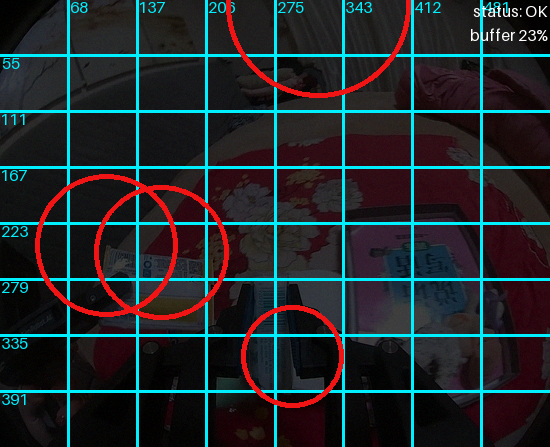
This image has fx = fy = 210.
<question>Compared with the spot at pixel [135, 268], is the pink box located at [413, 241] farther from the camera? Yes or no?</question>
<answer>Yes</answer>
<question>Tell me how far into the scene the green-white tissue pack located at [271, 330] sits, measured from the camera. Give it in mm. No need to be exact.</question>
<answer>106 millimetres</answer>
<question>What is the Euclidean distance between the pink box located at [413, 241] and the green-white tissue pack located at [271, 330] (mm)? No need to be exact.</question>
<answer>284 millimetres</answer>
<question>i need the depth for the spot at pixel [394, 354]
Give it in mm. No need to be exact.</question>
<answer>60 millimetres</answer>
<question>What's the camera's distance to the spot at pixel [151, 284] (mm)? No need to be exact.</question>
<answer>161 millimetres</answer>
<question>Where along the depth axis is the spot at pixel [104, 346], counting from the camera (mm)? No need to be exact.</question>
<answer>280 millimetres</answer>
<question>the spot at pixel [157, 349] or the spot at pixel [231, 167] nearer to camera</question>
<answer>The spot at pixel [157, 349]</answer>
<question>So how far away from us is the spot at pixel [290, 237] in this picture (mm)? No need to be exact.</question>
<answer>380 millimetres</answer>
